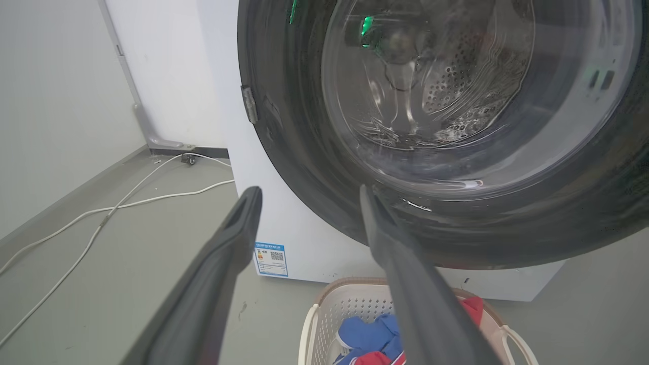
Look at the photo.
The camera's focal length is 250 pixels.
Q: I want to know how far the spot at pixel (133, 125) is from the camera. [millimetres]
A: The spot at pixel (133, 125) sits about 1050 mm away.
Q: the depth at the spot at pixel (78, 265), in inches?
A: I'd say 26.4 in.
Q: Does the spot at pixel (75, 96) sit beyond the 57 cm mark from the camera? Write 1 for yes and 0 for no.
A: 1
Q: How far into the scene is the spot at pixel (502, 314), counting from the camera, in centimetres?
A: Maybe 53.1 cm.
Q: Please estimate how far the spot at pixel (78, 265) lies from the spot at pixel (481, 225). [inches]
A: That's roughly 39.0 in.
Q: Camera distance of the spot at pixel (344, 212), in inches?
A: It's about 15.7 in away.
